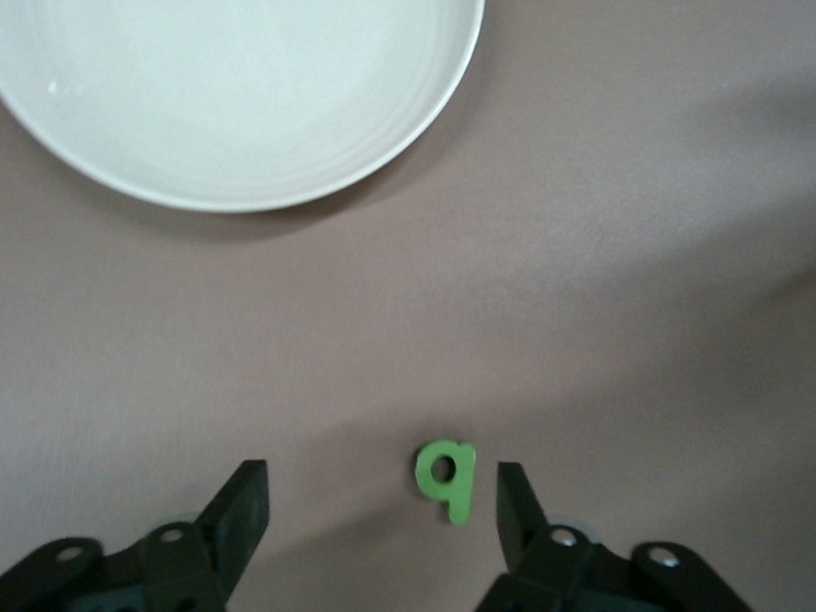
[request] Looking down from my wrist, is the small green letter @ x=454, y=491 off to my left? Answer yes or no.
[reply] No
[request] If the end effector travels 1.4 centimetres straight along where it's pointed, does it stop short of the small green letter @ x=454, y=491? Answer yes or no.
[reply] Yes
